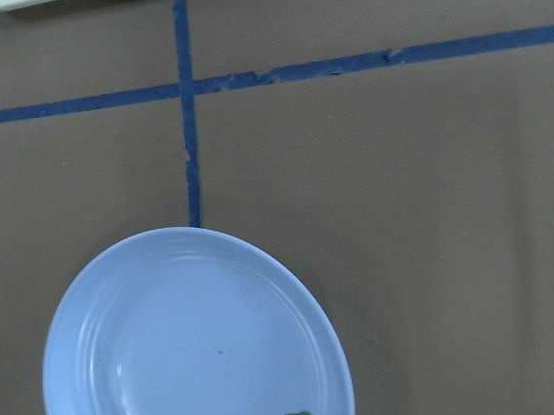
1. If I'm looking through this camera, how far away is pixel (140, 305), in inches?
about 11.6 in
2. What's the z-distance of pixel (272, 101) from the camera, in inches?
about 11.1 in
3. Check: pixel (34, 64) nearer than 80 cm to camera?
yep
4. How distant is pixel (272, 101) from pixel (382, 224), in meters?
about 0.099 m
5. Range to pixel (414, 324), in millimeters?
about 262 mm
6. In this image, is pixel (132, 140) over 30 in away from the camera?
nope
